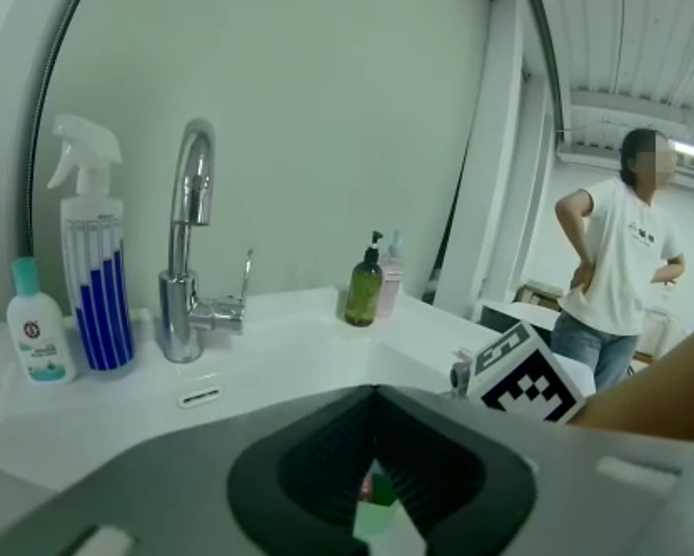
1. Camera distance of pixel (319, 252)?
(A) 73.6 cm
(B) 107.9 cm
A
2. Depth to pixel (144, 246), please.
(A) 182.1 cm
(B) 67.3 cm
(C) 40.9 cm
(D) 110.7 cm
C
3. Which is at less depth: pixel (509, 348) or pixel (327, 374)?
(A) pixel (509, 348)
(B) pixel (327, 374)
A
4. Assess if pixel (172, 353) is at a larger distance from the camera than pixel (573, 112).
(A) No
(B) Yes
A
